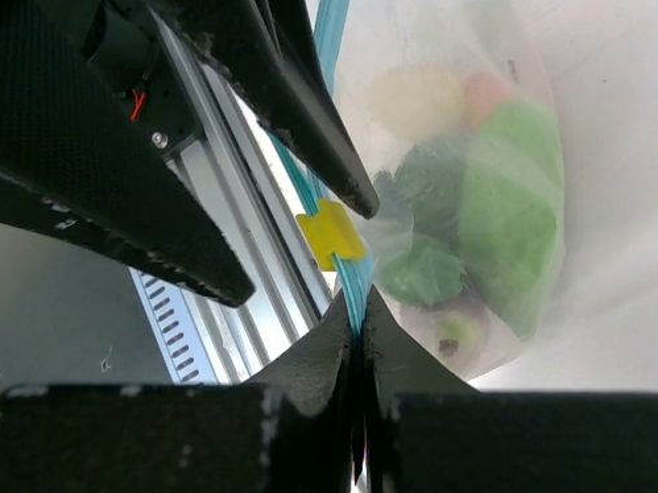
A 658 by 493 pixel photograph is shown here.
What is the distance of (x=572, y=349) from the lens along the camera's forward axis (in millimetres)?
318

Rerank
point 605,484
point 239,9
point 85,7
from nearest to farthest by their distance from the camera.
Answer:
point 605,484, point 239,9, point 85,7

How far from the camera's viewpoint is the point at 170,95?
1.480ft

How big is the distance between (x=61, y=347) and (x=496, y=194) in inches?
16.04

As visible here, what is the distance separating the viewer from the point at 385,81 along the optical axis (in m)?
0.391

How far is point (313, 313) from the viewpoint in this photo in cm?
39.1

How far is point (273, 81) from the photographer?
9.8 cm

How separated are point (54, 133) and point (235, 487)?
3.46 inches

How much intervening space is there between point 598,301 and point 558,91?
0.141 m

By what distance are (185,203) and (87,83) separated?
33 mm

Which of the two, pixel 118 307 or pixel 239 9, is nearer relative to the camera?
pixel 239 9

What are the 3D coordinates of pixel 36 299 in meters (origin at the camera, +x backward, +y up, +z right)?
(-0.497, -0.050, -0.281)

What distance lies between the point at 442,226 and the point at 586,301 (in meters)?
0.105

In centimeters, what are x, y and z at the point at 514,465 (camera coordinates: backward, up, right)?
(-2.9, -1.3, 1.1)

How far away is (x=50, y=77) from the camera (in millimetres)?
103

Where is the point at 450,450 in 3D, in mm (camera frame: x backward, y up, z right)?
(-30, -12, 7)

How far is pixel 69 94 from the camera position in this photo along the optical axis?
4.17 inches

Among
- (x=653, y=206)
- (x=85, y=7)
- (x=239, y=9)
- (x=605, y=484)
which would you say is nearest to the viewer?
(x=605, y=484)

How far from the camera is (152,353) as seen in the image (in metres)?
0.442

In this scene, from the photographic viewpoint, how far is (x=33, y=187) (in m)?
0.094

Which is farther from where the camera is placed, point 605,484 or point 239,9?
point 239,9

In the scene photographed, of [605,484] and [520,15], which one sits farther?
[520,15]

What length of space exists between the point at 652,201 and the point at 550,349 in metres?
0.113
